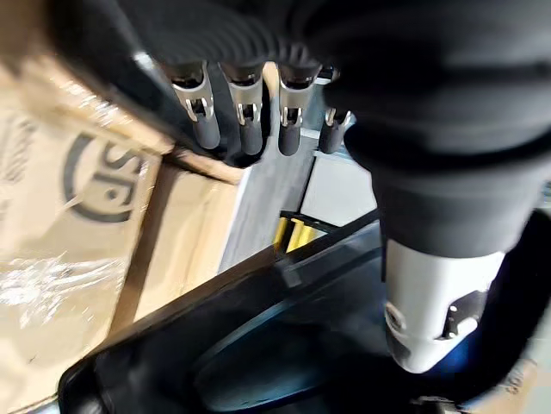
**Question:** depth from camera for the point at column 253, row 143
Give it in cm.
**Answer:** 16.7 centimetres

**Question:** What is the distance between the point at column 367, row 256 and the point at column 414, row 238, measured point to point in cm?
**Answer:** 7.3 centimetres

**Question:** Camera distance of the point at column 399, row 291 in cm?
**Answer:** 7.9 centimetres

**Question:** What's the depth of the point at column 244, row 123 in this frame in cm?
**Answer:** 15.5 centimetres

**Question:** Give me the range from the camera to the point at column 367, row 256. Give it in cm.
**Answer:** 13.7 centimetres

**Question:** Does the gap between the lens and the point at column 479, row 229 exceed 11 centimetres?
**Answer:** No

